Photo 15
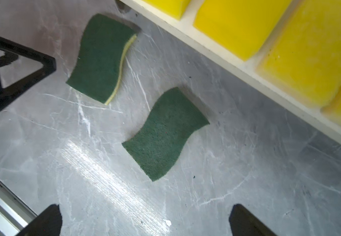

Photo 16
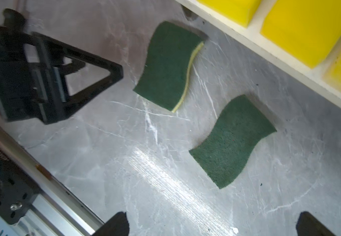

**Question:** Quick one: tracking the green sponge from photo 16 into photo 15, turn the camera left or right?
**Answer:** Left.

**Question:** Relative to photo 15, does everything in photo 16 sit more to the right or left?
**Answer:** Right.

